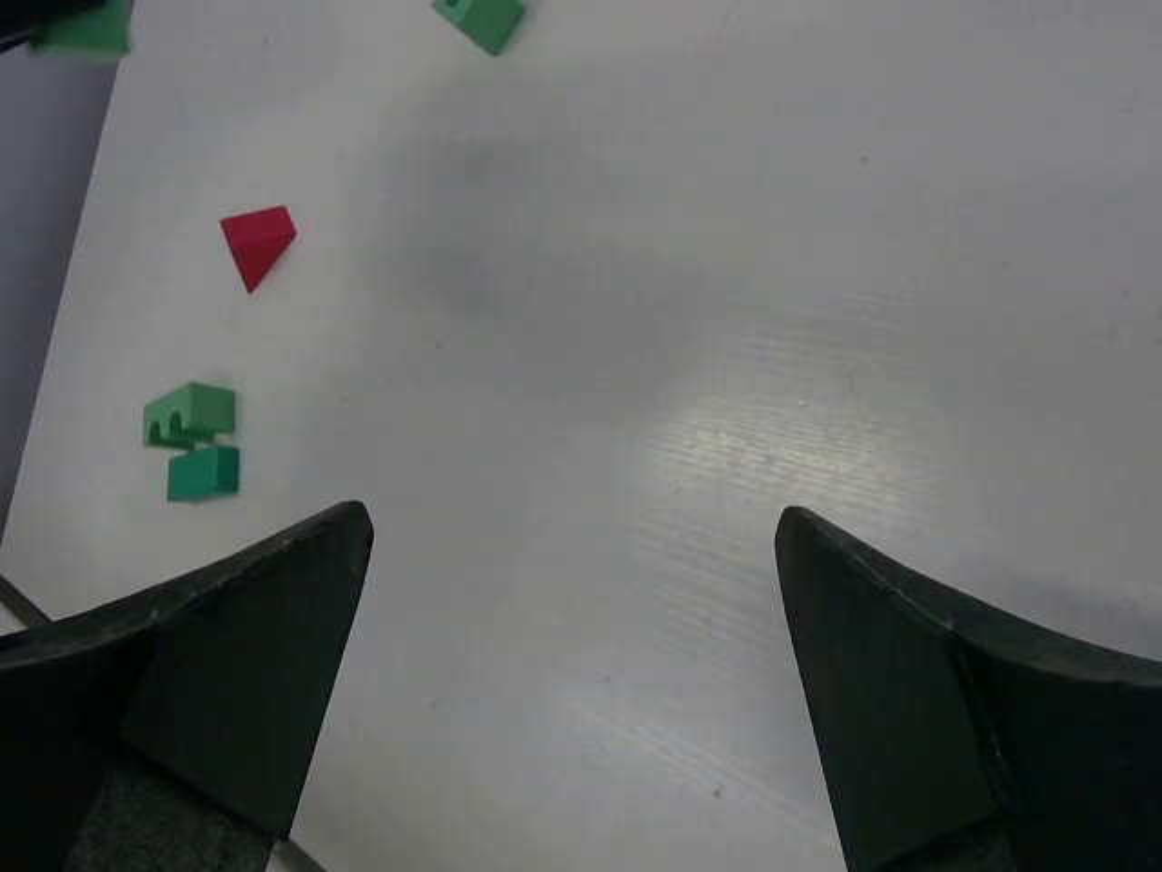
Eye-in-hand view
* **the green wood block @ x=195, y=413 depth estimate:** 44.6 centimeters
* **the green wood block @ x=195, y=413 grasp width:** 6.3 centimeters
